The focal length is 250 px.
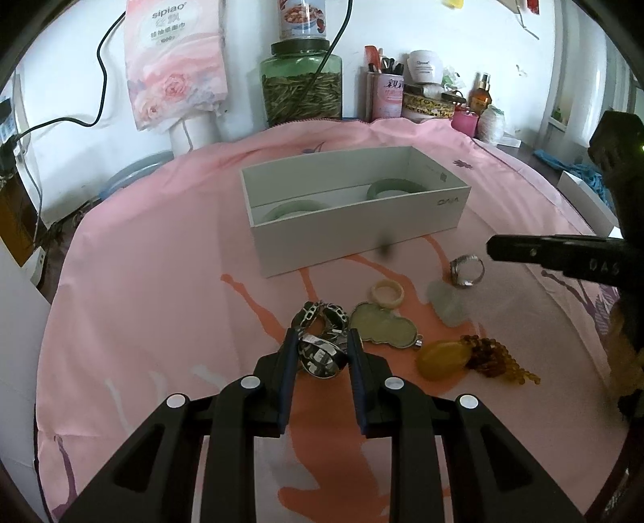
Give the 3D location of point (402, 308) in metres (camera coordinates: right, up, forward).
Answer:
(0.053, -0.023, 0.157)

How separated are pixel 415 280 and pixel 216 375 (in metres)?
0.148

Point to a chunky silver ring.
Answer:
(320, 356)

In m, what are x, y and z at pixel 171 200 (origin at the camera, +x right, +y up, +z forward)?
(-0.183, 0.089, 0.248)

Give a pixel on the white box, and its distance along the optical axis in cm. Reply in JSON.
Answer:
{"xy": [354, 237], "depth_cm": 17.6}

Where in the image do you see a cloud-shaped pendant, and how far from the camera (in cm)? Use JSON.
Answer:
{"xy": [382, 330], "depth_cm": 14.6}

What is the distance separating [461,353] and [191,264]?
0.203 m

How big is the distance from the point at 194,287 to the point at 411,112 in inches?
17.21

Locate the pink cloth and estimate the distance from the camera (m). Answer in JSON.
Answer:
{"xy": [161, 282], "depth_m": 0.171}

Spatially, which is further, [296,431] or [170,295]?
[170,295]

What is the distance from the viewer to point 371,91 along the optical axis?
13.31 inches

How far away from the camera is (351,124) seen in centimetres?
32.8

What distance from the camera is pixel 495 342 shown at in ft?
0.387

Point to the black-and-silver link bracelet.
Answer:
(324, 316)

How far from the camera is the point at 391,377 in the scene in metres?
0.079

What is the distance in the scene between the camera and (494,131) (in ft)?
1.252

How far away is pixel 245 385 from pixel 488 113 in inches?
24.66

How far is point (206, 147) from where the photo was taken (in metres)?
0.263

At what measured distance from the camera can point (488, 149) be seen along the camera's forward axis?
1.139 feet

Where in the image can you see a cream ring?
(387, 293)

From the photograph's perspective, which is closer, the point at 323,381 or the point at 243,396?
the point at 243,396

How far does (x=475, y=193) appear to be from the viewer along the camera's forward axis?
257mm

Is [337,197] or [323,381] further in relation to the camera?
[337,197]
